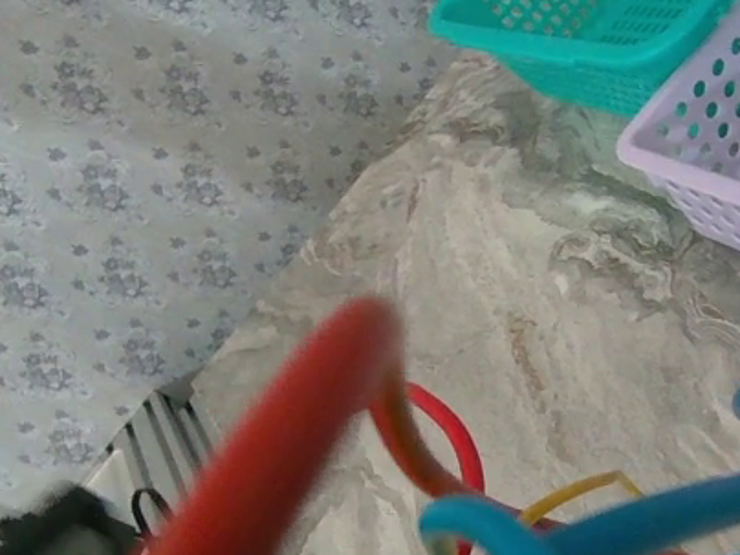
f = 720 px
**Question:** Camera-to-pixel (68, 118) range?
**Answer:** 66.2cm

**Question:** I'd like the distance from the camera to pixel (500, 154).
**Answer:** 57.5cm

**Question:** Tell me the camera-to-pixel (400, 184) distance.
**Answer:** 66.0cm

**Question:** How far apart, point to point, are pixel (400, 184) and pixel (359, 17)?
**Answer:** 19.5cm

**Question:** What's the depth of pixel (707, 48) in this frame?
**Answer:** 34.9cm

